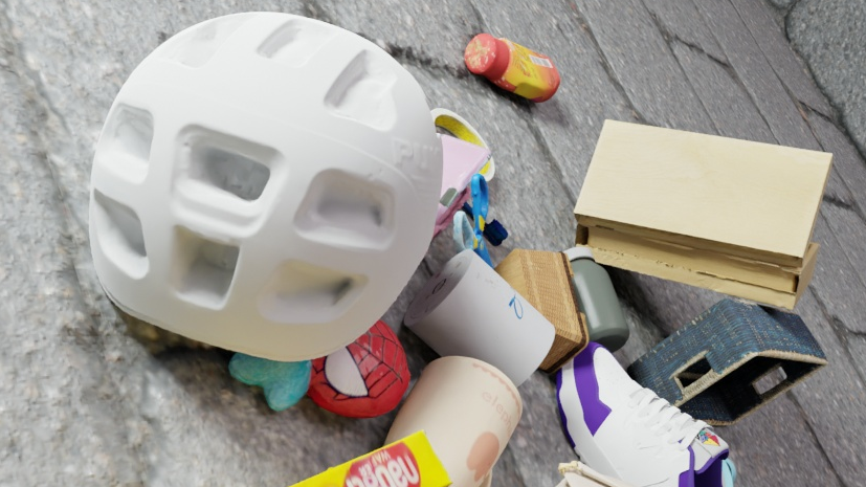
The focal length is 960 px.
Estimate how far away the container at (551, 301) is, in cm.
91.3
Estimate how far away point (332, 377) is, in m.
0.642
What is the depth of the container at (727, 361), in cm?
104.7
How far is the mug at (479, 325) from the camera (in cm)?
82.3
